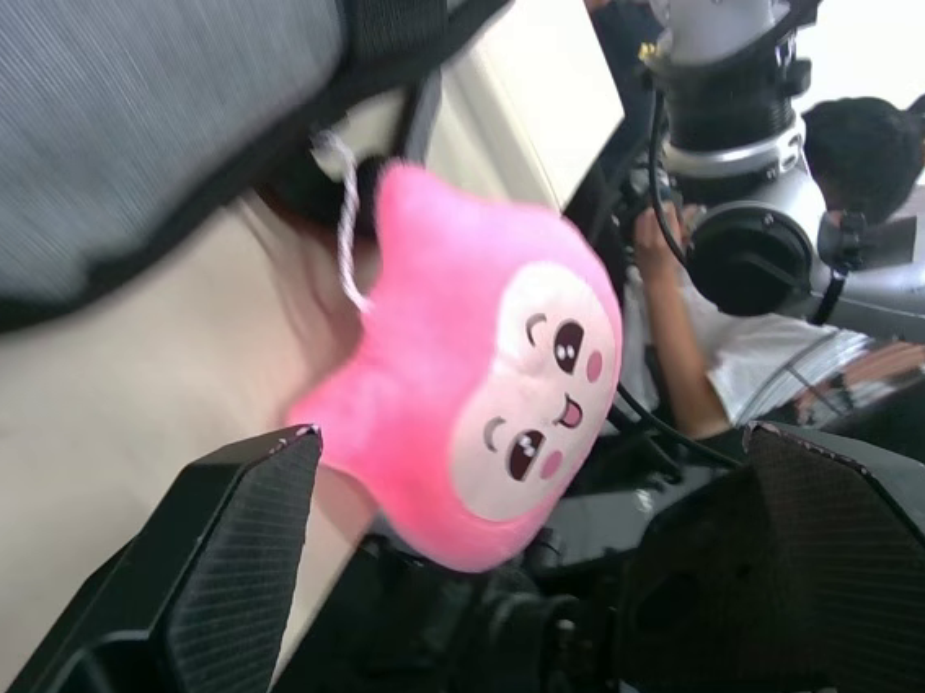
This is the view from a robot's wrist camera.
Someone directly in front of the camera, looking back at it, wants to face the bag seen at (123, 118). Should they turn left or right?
Right
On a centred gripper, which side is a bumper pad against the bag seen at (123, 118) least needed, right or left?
Right
